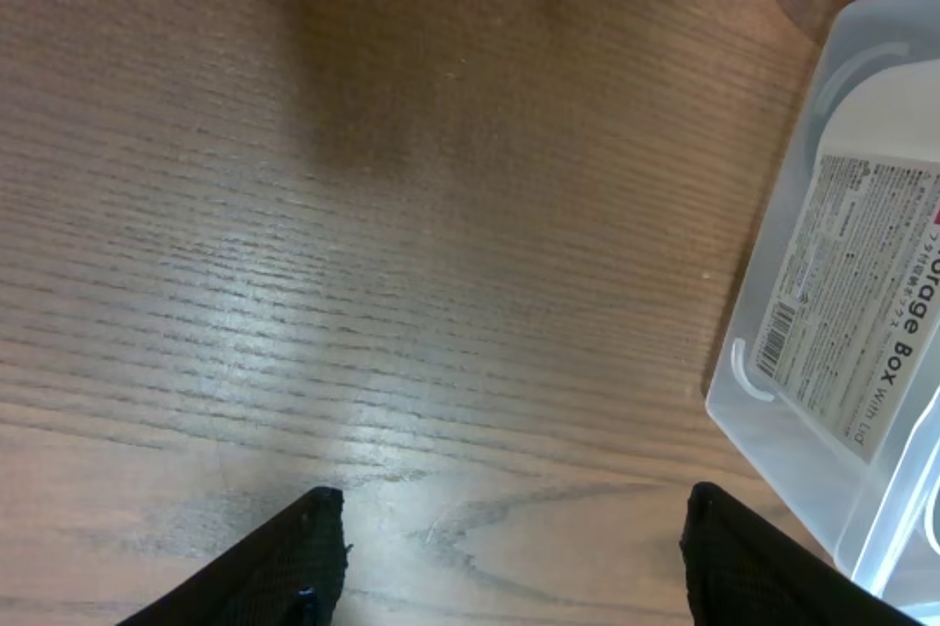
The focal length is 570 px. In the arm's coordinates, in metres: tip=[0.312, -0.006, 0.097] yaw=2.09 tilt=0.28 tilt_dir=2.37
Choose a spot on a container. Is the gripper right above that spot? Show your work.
Container: at (925, 129)
Going straight down, the gripper lands at: (421, 300)
Error right in the image ≈ 0.125 m
Error up in the image ≈ 0.059 m
Image right, in the arm's axes = (cos(yaw), sin(yaw)) = (cos(2.09), sin(2.09)) = (-0.496, 0.868)
Image up, in the arm's axes = (-sin(yaw), cos(yaw)) = (-0.868, -0.496)
Move = error right × image right + error up × image up = 0.125 × (-0.496, 0.868) + 0.059 × (-0.868, -0.496) = (-0.113, 0.079) m
Goal = tip + move = (0.312, -0.006) + (-0.113, 0.079) = (0.199, 0.073) m
Distance to move = √((-0.113)² + 0.079²) = 0.138 m
Lined up (within 0.02 m)? 0.138 ≥ 0.02, so no
